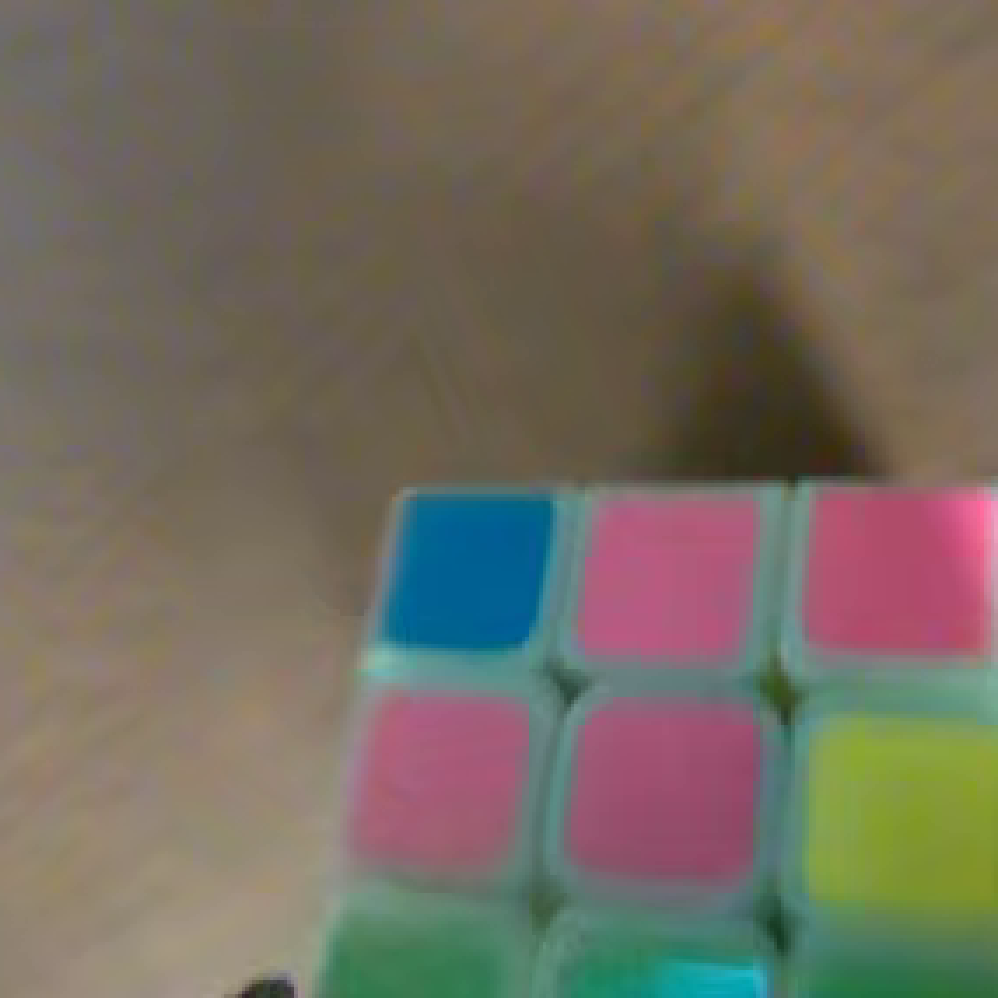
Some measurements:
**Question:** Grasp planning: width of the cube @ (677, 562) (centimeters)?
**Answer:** 1.6

